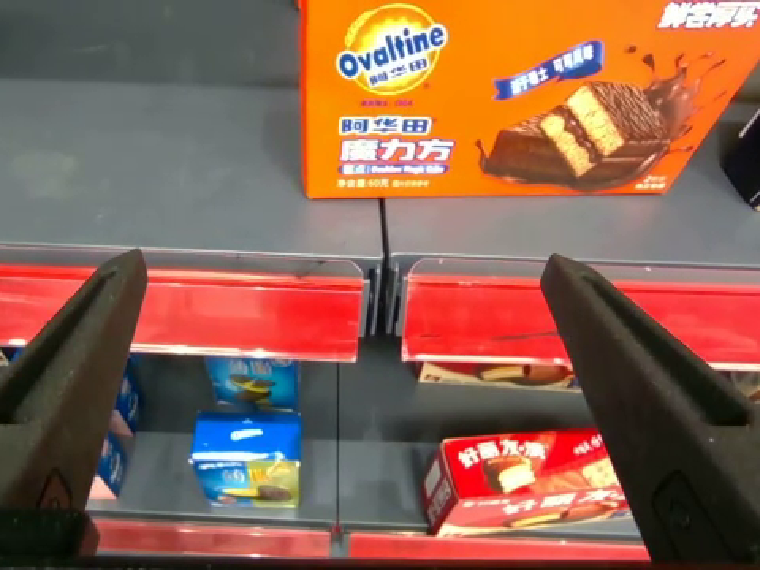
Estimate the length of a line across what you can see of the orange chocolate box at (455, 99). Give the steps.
Physical size ≈ 19.1 cm
Endpoints: (301, 99), (730, 99)
Apparent size = 730 − 301 = 429 px
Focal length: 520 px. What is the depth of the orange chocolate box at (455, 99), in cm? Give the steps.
Depth = focal length × physical size / apparent size = 520 × 19.1 / 429 = 23.2 cm
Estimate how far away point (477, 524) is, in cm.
52.0
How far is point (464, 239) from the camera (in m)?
0.253
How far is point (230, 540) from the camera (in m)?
0.545
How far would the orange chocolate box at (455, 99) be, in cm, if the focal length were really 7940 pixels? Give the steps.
Depth = focal length × physical size / apparent size = 7940 × 19.1 / 429 = 353.5 cm
